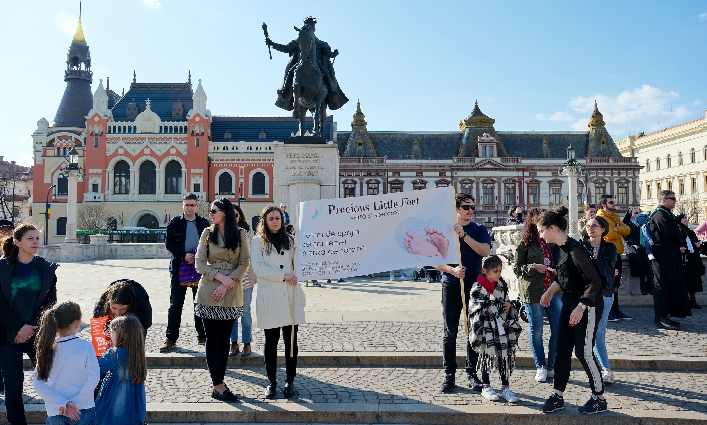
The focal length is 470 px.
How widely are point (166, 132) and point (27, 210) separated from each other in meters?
38.3

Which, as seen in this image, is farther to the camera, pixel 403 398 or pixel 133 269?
pixel 133 269

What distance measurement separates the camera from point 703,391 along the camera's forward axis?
429 cm

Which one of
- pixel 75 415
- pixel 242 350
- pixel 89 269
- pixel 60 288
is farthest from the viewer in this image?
pixel 89 269

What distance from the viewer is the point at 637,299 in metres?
8.21

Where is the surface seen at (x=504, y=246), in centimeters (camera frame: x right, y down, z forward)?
(293, 66, 918)

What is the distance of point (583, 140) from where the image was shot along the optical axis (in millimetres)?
55781

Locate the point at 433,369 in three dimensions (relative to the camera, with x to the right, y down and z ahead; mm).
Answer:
(848, 1671, 5023)

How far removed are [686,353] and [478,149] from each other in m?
49.3

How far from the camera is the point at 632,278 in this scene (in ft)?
26.9

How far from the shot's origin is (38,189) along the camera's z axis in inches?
1948

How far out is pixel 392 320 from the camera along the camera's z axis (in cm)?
701

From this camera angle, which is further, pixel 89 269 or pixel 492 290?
pixel 89 269

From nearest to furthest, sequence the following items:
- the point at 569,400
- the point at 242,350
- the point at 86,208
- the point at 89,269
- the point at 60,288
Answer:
1. the point at 569,400
2. the point at 242,350
3. the point at 60,288
4. the point at 89,269
5. the point at 86,208

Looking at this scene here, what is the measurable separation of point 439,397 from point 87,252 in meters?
26.0

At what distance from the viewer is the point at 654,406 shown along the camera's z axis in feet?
12.9

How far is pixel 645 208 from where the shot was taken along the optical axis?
63.2 metres

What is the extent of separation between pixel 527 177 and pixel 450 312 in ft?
168

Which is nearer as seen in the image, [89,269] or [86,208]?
[89,269]

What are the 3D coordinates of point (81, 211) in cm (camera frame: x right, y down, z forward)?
(-2576, -13, 4475)

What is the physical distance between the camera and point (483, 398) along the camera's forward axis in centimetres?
414

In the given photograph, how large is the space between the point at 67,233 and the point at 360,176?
1217 inches

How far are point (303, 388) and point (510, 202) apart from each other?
50484mm
